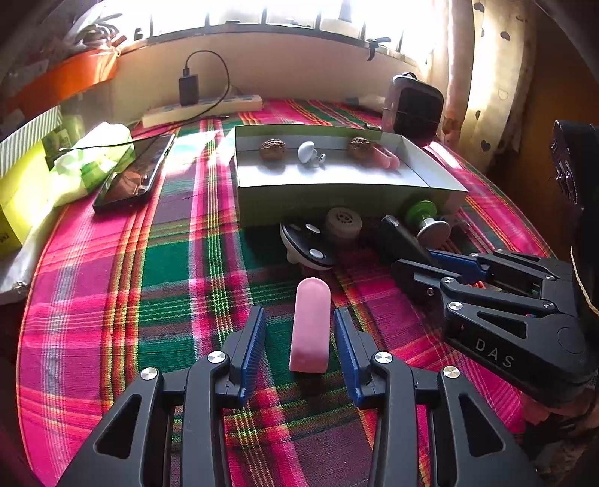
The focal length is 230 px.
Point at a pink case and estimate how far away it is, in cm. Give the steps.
Pixel: (310, 337)
Endpoints: (293, 323), (329, 326)
Apparent size = √((329 − 293)² + (326 − 323)²) = 36 px
Physical size ≈ 1.7 cm
Depth = focal length × physical size ÷ apparent size = 230 × 1.7 ÷ 36 = 10.9 cm
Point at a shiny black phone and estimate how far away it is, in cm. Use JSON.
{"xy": [130, 183], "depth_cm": 19.5}
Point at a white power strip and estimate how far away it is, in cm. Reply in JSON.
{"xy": [169, 114], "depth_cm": 34.1}
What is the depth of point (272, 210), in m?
0.162
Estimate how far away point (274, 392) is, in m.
0.101
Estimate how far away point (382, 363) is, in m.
0.072
